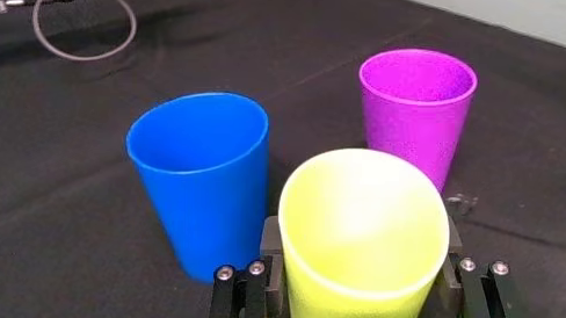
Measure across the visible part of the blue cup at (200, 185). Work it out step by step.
Actual size ≈ 5.5 cm
Edge pixels: (154, 208), (268, 153)
Size in pixels = sqrt((268 - 154)^2 + (208 - 153)^2) = 127 px
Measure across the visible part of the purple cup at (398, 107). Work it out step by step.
Actual size ≈ 5.7 cm
Edge pixels: (361, 96), (462, 128)
Size in pixels = sqrt((462 - 361)^2 + (128 - 96)^2) = 106 px
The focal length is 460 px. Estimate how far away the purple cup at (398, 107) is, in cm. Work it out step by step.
Distance = focal length * actual size / size in pixels = 460 * 5.7 / 106 = 24.7 cm
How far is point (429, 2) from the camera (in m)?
0.906
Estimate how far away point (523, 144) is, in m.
0.329
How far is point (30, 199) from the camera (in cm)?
28.6
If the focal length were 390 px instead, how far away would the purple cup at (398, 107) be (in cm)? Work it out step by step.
Distance = focal length * actual size / size in pixels = 390 * 5.7 / 106 = 21.0 cm
